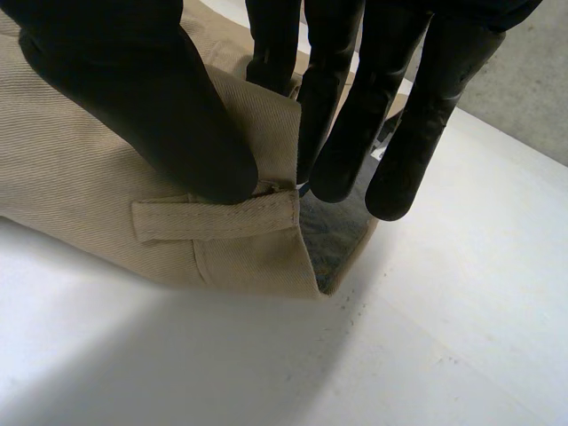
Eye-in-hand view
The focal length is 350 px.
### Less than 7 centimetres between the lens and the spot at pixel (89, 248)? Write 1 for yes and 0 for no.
0

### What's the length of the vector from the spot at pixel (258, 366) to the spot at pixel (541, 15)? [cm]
63.7

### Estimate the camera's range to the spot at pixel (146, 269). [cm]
12.9

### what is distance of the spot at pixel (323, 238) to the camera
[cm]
19.0

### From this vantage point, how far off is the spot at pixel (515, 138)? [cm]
57.1

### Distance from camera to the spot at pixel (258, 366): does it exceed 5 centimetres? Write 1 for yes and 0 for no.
1

